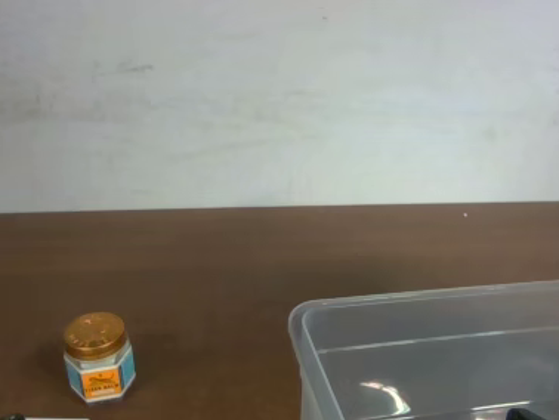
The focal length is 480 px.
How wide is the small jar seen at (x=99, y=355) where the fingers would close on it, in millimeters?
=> Side to side, the width of the small jar seen at (x=99, y=355) is about 42 millimeters.
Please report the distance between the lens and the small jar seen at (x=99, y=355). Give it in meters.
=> In camera coordinates, the small jar seen at (x=99, y=355) has a depth of 0.305 meters.
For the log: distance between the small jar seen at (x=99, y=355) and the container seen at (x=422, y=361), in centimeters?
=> The container seen at (x=422, y=361) lies at a distance from the small jar seen at (x=99, y=355) of about 20.2 centimeters.
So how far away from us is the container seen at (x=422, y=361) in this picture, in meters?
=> The container seen at (x=422, y=361) has a depth from the camera of 0.296 meters.
